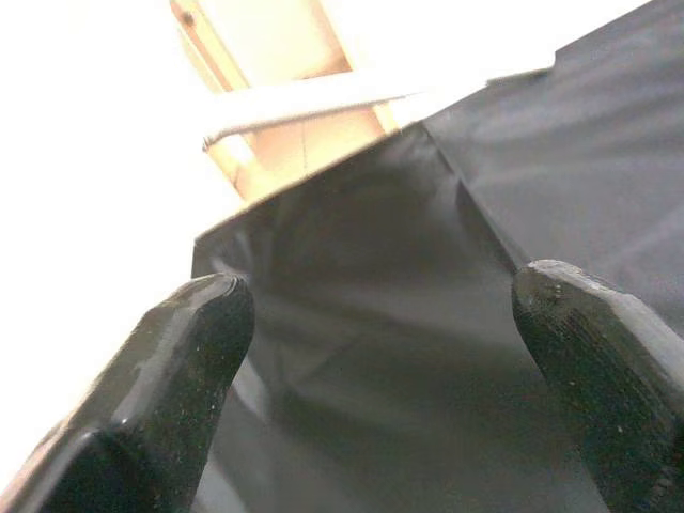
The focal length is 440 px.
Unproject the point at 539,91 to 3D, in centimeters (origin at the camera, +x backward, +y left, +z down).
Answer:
(-38.6, -17.3, -14.7)

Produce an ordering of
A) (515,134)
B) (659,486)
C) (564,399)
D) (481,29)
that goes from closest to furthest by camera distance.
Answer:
(659,486), (564,399), (515,134), (481,29)

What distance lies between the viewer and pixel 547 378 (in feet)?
0.281

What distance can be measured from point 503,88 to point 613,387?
414 mm

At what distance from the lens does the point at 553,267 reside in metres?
0.087

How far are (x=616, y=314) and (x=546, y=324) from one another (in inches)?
0.66

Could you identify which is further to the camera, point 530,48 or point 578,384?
point 530,48

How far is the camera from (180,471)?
65mm

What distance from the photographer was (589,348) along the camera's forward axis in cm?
7.1

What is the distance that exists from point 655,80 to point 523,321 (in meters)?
0.331

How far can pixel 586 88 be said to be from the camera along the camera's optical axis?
357mm

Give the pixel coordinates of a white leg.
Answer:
(320, 99)

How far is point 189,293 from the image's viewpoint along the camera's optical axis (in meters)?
0.081

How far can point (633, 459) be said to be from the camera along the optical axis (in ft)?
0.206

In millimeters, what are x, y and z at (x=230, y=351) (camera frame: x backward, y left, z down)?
(-85, 23, 19)

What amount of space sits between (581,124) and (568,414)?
309 mm

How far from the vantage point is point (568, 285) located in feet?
0.258
